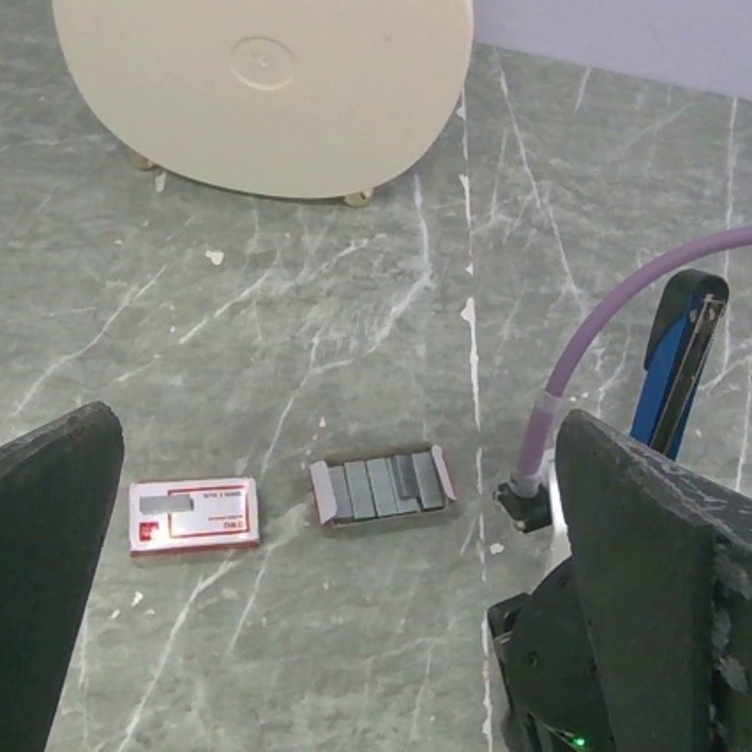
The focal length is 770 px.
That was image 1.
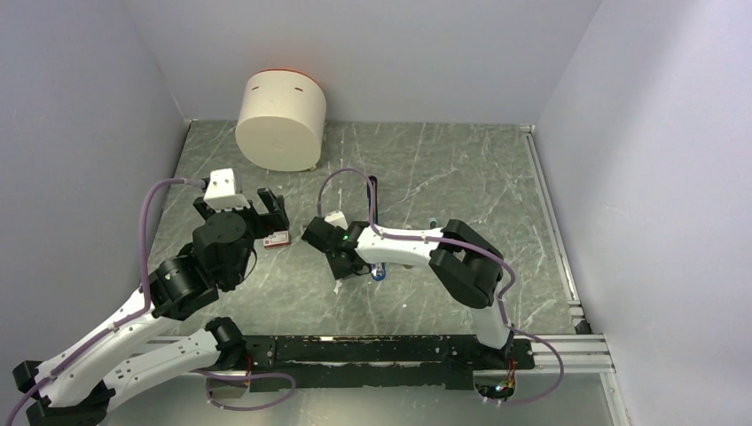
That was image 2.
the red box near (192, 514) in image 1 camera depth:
41.1 cm
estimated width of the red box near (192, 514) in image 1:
3.6 cm
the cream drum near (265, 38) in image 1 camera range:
40.9 cm
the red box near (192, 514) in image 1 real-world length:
6.7 cm
